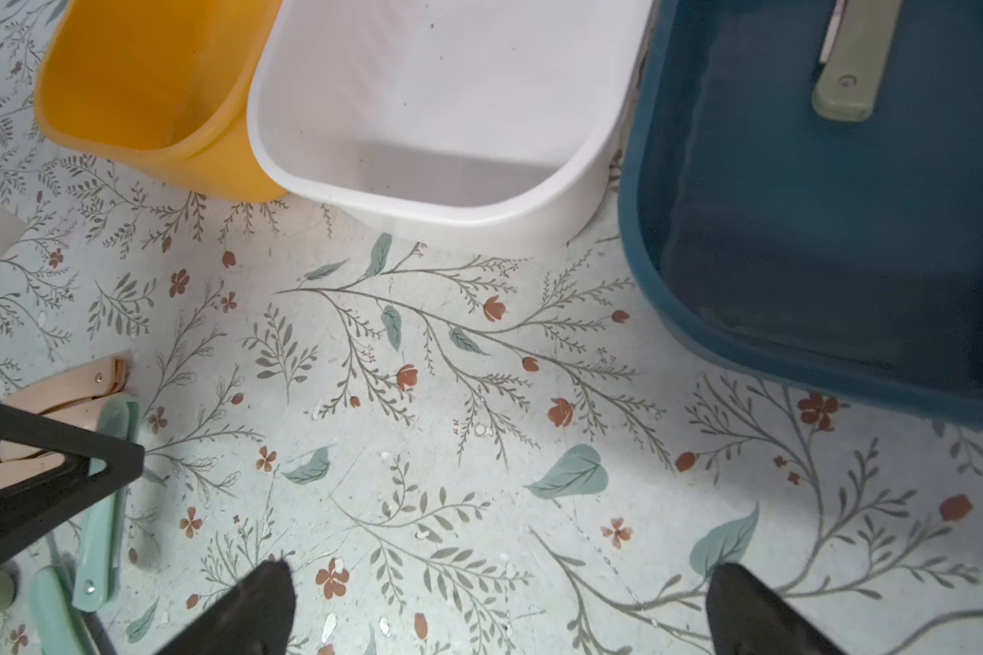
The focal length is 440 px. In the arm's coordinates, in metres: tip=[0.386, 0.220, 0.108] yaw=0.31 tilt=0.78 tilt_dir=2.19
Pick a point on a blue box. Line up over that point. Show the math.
Blue box: pixel (828, 242)
Spot straight below the gripper: (569, 536)
Error right in the picture ≈ 0.108 m
Error up in the picture ≈ 0.106 m
Picture right, in the arm's axes = (cos(yaw), sin(yaw)) = (cos(0.31), sin(0.31)) = (0.952, 0.305)
Picture up, in the arm's axes = (-sin(yaw), cos(yaw)) = (-0.305, 0.952)
Move = error right × picture right + error up × picture up = 0.108 × (0.952, 0.305) + 0.106 × (-0.305, 0.952) = (0.070, 0.134) m
Goal = tip + move = (0.386, 0.220) + (0.070, 0.134) = (0.456, 0.354) m
Length of the move = √(0.070² + 0.134²) = 0.151 m
Lined up before the move (within 0.02 m)? 0.151 ≥ 0.02, so no
